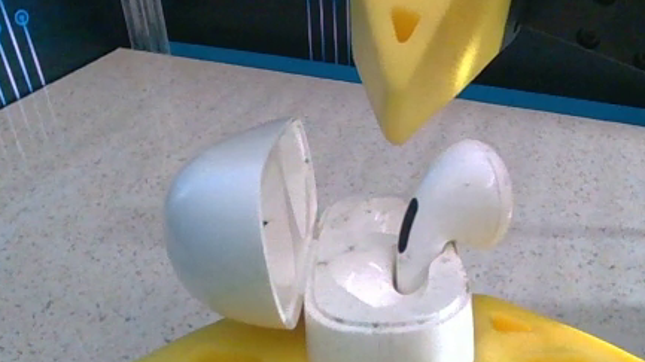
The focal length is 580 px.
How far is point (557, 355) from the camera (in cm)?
6.8
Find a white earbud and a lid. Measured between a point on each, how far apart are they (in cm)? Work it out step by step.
White earbud: at (461, 204), depth: about 7.7 cm
Lid: at (242, 204), depth: about 6.5 cm
Offset across the image: about 2.6 cm
Depth offset = 7.7 - 6.5 = 1.2 cm
Total distance = sqrt(offset across the image^2 + depth offset^2) = sqrt(2.6^2 + 1.2^2) = 2.9 cm
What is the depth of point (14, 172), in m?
0.538
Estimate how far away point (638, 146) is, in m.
0.573
